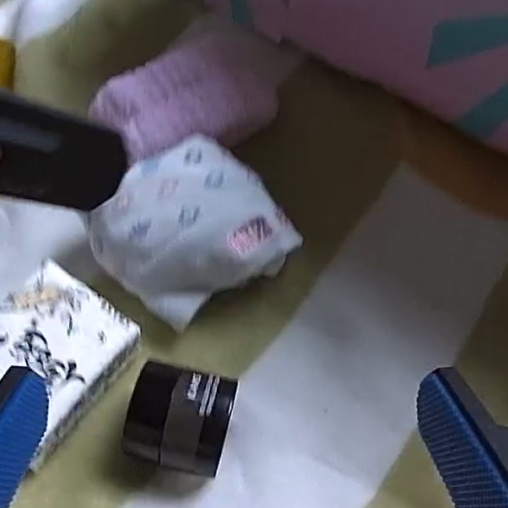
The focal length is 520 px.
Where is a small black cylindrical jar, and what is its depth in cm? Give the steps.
Pixel: (180, 418)
Opposite edges: (128, 406), (227, 431)
Span in the image = √((227 - 128)² + (431 - 406)²) = 102 px
Actual span ≈ 3.1 cm
Distance from the camera = focal length × actual span / span in the image = 520 × 3.1 / 102 = 15.8 cm
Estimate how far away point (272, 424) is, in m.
0.169
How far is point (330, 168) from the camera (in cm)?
22.5
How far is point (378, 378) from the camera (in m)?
0.176
